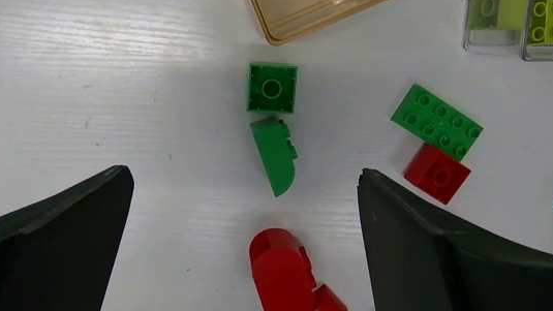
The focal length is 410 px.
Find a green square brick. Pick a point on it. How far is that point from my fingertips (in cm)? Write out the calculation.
Where the fingertips would meet: at (237, 178), depth: about 14.9 cm
Green square brick: at (271, 93), depth: about 26.9 cm
Ahead = object depth - fingertip depth = 26.9 - 14.9 = 12.0 cm
Right of the fingertips: about 1.7 cm
Down from the fingertips: about -4.3 cm
Distance = sqrt(ahead^2 + right^2 + down^2) = sqrt(12.0^2 + 1.7^2 + (-4.3)^2) = 12.9 cm
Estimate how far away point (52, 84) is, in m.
0.28
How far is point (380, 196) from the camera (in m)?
0.12
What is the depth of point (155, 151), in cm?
29.2
